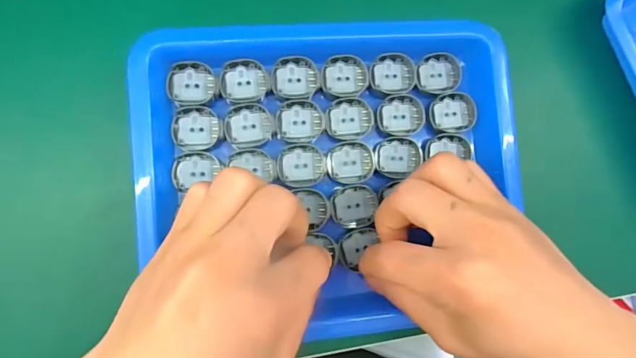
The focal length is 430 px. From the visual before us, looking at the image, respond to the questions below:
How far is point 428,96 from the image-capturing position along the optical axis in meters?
0.27

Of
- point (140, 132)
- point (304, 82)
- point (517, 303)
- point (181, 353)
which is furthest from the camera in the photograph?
point (304, 82)

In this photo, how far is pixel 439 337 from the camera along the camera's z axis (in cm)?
21.2

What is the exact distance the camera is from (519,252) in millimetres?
189

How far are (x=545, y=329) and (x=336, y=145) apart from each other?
14.2 centimetres

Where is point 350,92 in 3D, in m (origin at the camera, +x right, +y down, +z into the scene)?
(0.020, -0.053, 0.260)

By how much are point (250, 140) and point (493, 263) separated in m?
0.15

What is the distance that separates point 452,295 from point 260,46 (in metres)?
0.17

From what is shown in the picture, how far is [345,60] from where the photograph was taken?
0.852 ft

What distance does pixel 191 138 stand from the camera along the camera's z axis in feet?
0.82

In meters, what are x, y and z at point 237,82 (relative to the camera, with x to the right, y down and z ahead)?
(-0.047, -0.057, 0.252)

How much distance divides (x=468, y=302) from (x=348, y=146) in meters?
0.11

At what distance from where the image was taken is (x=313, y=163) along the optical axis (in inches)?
10.13

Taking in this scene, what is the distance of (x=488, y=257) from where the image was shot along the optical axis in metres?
0.18

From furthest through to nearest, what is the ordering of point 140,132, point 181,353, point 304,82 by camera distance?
point 304,82 → point 140,132 → point 181,353

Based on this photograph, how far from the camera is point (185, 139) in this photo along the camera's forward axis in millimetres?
249

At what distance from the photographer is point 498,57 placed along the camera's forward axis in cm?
25.8

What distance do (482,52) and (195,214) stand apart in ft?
0.63

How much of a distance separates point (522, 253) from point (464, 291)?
3.3 cm

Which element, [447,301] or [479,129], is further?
[479,129]

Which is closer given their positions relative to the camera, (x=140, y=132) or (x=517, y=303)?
(x=517, y=303)

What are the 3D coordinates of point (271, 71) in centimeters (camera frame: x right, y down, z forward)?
(-2.8, -6.4, 25.3)
